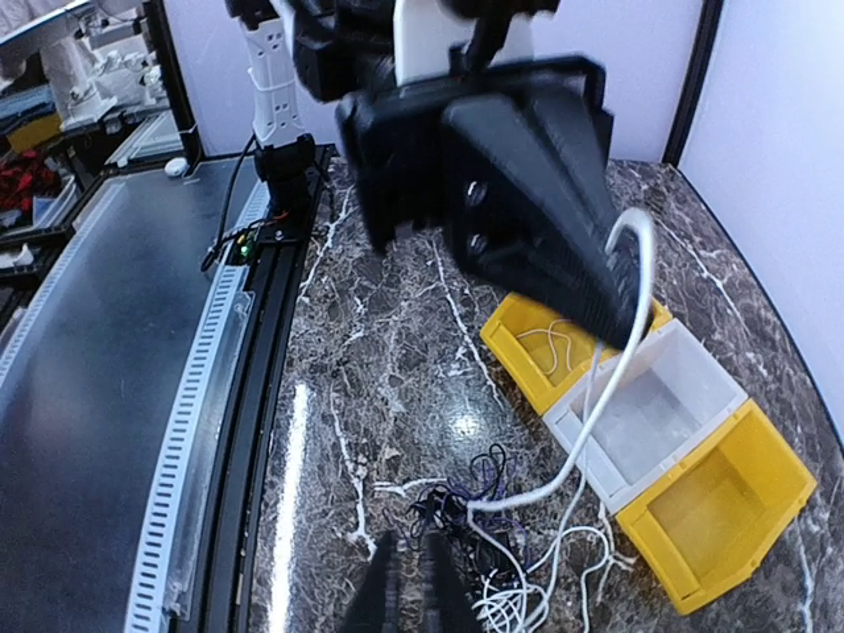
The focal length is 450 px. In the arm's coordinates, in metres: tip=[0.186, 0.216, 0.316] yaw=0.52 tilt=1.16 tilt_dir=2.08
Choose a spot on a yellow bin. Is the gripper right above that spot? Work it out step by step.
Yellow bin: at (704, 526)
Going straight down, the gripper lands at: (410, 618)
Error right in the picture ≈ 0.297 m
Error up in the picture ≈ 0.051 m
Picture right, in the arm's axes = (cos(yaw), sin(yaw)) = (cos(0.52), sin(0.52)) = (0.868, 0.497)
Picture up, in the arm's axes = (-sin(yaw), cos(yaw)) = (-0.497, 0.868)
Move = error right × picture right + error up × picture up = 0.297 × (0.868, 0.497) + 0.051 × (-0.497, 0.868) = (0.232, 0.192) m
New position = tip + move = (0.186, 0.216) + (0.232, 0.192) = (0.418, 0.408) m
Distance to move = √(0.232² + 0.192²) = 0.301 m
Lined up (within 0.02 m)? 0.301 ≥ 0.02, so no
